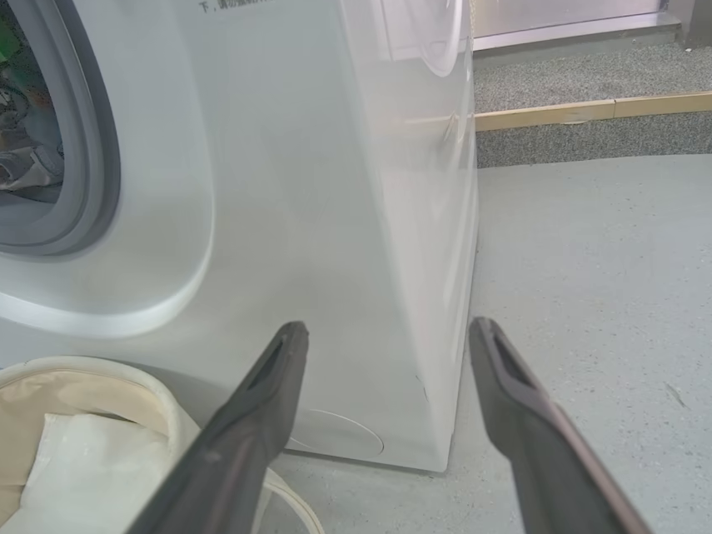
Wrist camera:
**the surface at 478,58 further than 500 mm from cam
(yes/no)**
Yes

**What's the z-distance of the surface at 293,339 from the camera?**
95 mm

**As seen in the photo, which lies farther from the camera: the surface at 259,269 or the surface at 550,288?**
The surface at 550,288

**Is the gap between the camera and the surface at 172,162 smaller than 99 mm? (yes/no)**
No

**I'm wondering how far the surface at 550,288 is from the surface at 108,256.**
551 mm

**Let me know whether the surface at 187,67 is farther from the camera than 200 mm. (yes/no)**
No

